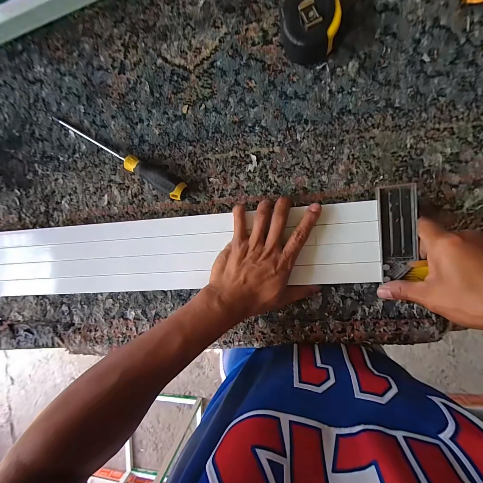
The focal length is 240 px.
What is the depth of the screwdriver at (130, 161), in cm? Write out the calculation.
Edge pixels: (54, 117), (186, 196)
Real size across the view: about 22.4 cm
Size in pixels = sqrt((186 - 54)^2 + (196 - 117)^2) = 154 px
Depth = focal length * real size / size in pixels = 240 * 22.4 / 154 = 34.9 cm
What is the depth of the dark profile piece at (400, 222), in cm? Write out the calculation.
Edge pixels: (397, 185), (400, 260)
Real size across the view: about 8.9 cm
Size in pixels = sqrt((400 - 397)^2 + (260 - 185)^2) = 75 px
Depth = focal length * real size / size in pixels = 240 * 8.9 / 75 = 28.5 cm
